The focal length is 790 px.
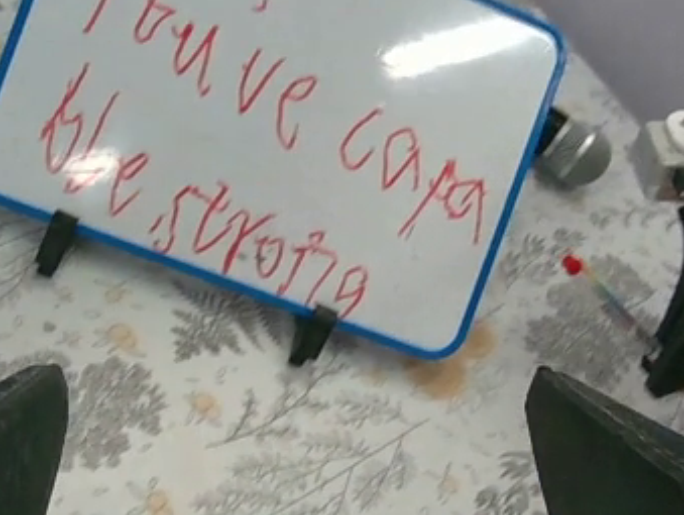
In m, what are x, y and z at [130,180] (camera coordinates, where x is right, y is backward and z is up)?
(-0.116, -0.432, 0.042)

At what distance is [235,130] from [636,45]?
1.686 ft

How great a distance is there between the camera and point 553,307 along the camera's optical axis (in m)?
0.57

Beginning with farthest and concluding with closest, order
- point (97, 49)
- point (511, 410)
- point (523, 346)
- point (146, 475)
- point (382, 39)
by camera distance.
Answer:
point (523, 346) > point (511, 410) > point (382, 39) > point (97, 49) > point (146, 475)

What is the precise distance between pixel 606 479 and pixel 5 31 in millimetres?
517

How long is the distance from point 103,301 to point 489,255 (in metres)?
0.22

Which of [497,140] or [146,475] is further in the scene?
[497,140]

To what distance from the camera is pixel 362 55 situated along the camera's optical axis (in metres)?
0.46

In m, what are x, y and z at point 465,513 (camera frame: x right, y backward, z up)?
(0.070, -0.446, -0.145)

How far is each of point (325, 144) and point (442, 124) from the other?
0.07 metres

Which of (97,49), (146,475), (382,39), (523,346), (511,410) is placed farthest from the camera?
(523,346)

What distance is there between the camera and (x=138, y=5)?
43.1 cm

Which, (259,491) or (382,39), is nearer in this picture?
(259,491)

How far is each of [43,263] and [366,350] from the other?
0.19 meters

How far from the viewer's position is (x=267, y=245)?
44.8 centimetres

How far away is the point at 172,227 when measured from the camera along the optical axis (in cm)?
43.7

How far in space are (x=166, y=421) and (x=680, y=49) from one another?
61.0cm

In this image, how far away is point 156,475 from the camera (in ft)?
1.28

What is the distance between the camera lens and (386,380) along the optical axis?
1.567ft

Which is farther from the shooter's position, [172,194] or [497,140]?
[497,140]

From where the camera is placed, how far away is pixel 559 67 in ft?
1.57

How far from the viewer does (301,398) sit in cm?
44.7

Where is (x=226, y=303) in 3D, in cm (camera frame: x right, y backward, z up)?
(-6.8, -46.5, -2.8)
